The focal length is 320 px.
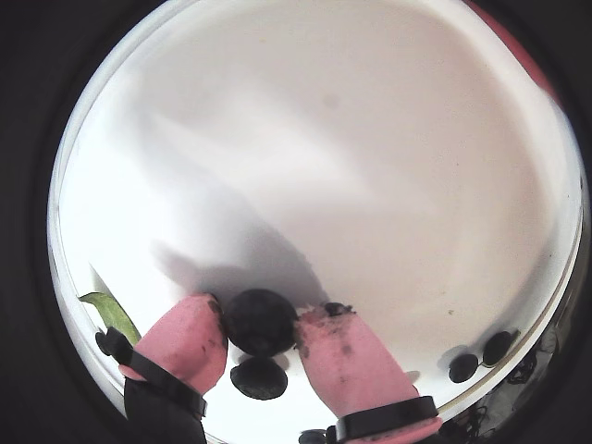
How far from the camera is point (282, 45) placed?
0.106 meters

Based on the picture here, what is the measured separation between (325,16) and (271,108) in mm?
32

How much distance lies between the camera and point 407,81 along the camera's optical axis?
0.362ft

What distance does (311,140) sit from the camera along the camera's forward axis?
0.115 metres

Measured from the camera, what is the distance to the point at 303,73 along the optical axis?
0.108m

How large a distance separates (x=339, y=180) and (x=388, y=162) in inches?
0.74

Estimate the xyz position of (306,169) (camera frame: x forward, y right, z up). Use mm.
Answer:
(118, 13, 27)

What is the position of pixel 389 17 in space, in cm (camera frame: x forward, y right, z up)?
(10.4, 3.9, 7.3)

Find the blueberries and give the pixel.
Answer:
(259, 320)

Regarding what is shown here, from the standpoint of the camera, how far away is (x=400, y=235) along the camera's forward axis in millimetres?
127

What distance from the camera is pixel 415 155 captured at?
0.388ft

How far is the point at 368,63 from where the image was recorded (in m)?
0.108

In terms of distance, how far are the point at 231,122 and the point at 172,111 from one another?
0.067ft

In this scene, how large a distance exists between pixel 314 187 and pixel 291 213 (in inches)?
0.50

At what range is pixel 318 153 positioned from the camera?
0.116 m
